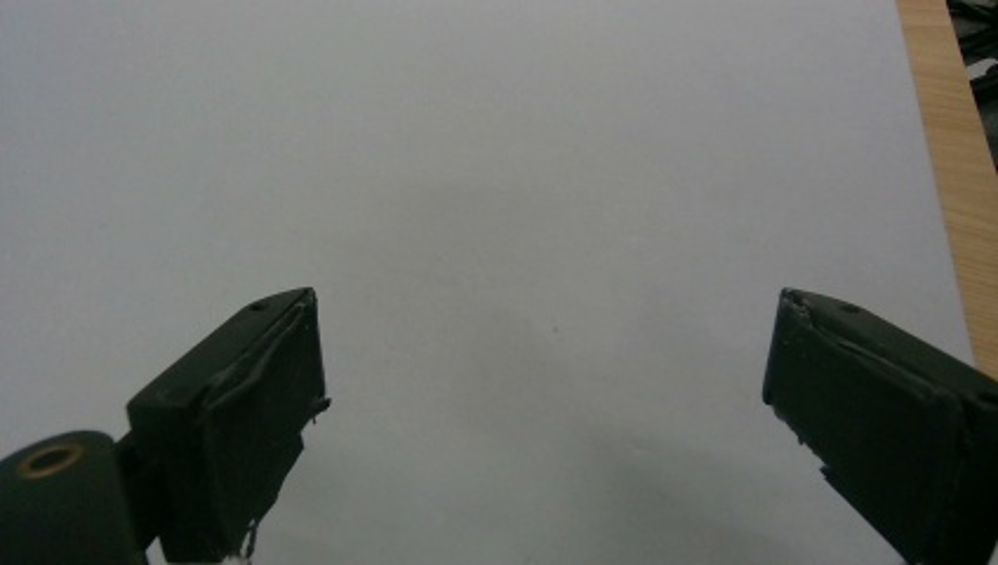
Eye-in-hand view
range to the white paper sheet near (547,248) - 16 cm
